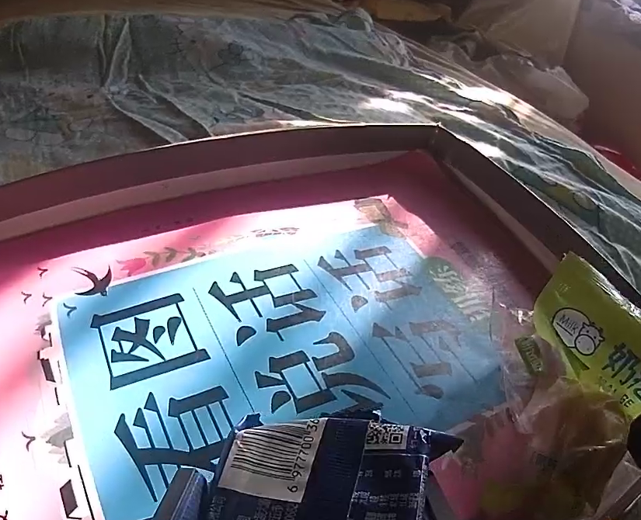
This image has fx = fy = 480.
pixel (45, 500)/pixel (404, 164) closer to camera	Pixel (45, 500)
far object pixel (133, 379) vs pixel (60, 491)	Pixel (133, 379)
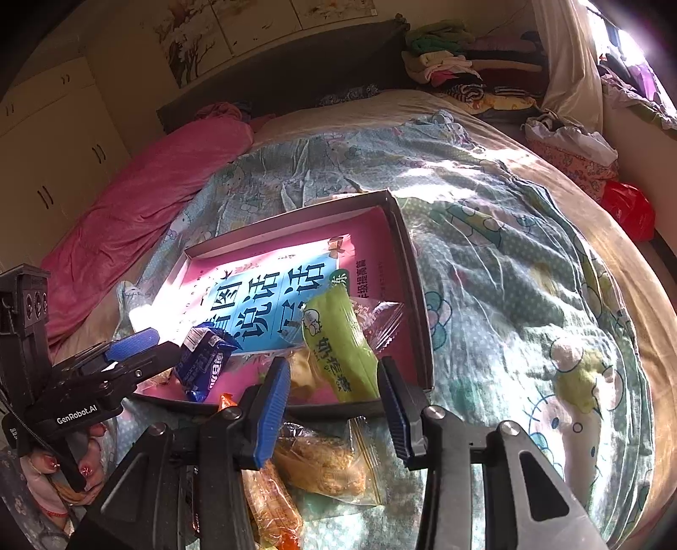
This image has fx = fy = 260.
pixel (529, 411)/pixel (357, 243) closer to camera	Pixel (529, 411)
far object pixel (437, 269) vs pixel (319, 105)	Pixel (319, 105)
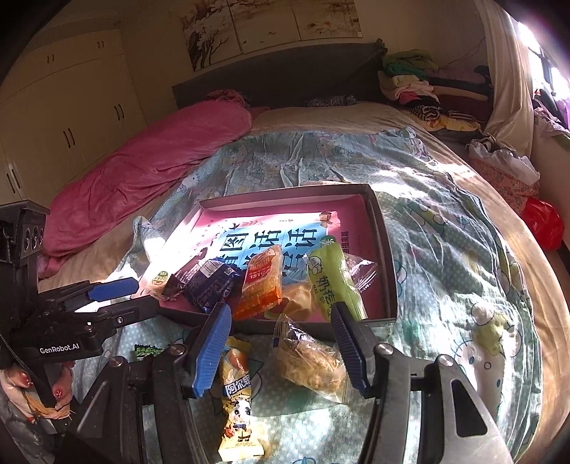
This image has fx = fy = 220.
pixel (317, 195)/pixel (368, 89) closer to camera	Pixel (317, 195)
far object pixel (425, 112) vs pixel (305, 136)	Pixel (425, 112)
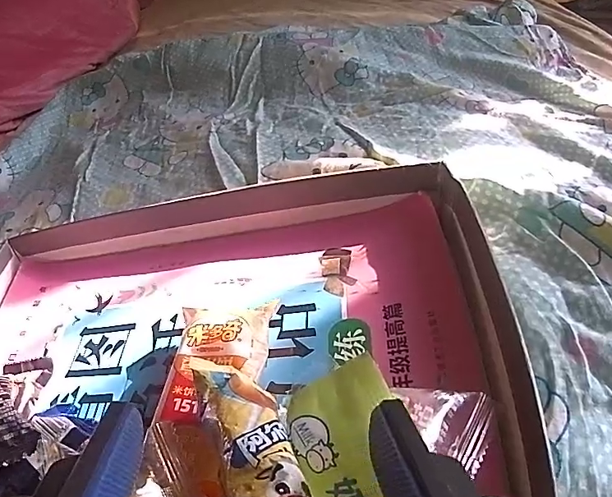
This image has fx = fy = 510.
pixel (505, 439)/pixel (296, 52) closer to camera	Pixel (505, 439)
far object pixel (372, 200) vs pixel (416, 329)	Pixel (372, 200)
